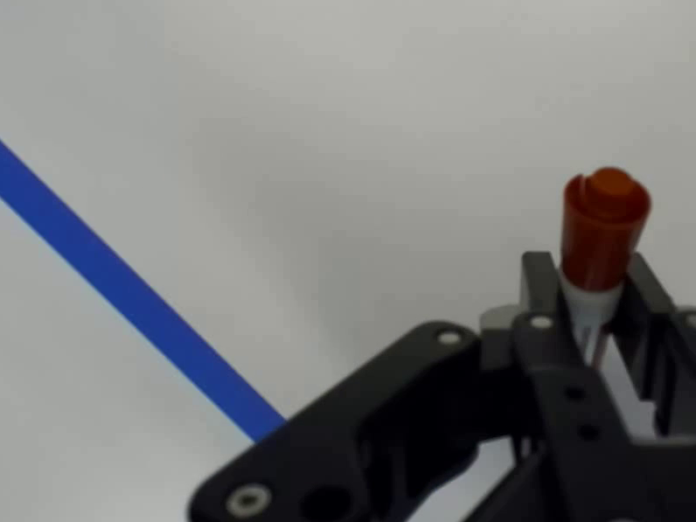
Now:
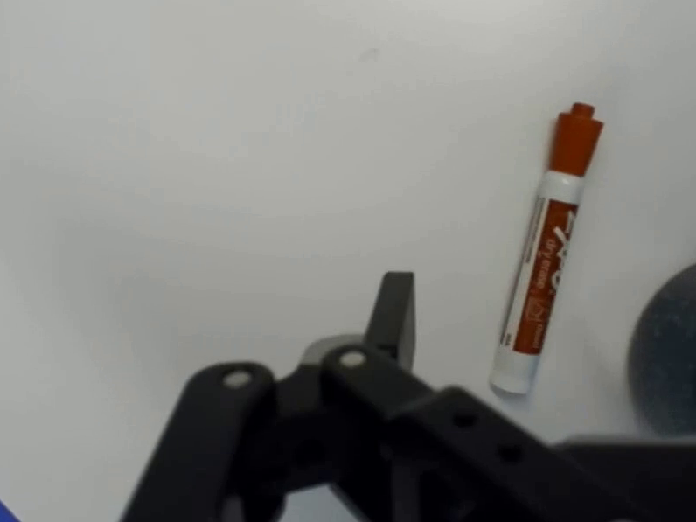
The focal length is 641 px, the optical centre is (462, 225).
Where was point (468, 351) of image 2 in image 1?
hidden
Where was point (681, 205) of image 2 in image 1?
out of view
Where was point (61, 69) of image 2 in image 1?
[267, 37]
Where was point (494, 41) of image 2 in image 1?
out of view
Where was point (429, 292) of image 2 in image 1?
hidden
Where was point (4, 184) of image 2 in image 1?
[233, 138]
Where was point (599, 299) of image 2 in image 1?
out of view
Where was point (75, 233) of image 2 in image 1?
[291, 175]
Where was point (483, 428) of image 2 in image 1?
on the gripper
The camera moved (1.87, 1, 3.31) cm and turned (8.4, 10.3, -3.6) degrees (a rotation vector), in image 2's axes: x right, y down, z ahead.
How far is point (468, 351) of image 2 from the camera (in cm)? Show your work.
In image 1: hidden, so can't triangulate
Depth by eye ≈ 27.8 cm
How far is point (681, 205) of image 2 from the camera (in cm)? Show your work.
In image 1: out of view, so can't triangulate
Depth by eye ≈ 27.6 cm
